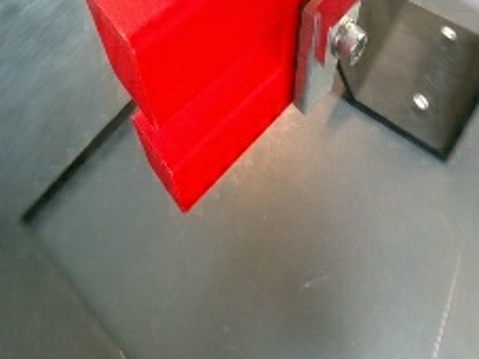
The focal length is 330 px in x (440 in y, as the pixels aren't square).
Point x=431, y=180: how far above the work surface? roughly 0.0 centimetres
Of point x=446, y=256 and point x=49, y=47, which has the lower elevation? point x=446, y=256
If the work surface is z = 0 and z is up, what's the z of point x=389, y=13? roughly 1.5 centimetres
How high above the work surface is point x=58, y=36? roughly 5.1 centimetres
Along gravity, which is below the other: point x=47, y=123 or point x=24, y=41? point x=47, y=123
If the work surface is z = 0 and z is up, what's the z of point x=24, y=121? roughly 3.5 centimetres
